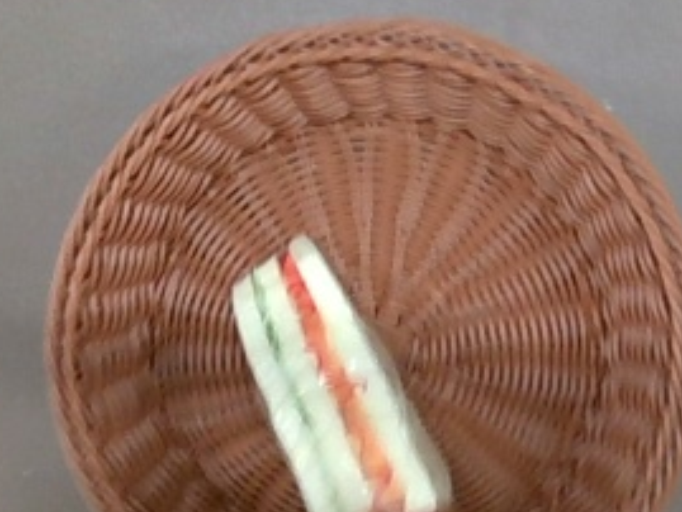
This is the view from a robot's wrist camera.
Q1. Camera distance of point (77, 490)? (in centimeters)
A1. About 50.8 cm from the camera.

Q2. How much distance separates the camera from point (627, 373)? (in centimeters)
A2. Approximately 45.6 cm.

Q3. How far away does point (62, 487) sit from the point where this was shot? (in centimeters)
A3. Around 50.8 cm.

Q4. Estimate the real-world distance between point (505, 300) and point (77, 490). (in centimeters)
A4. Estimated: 24.2 cm.

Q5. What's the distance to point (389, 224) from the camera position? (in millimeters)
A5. About 468 mm.

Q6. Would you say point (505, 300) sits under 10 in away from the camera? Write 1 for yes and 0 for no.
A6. 0

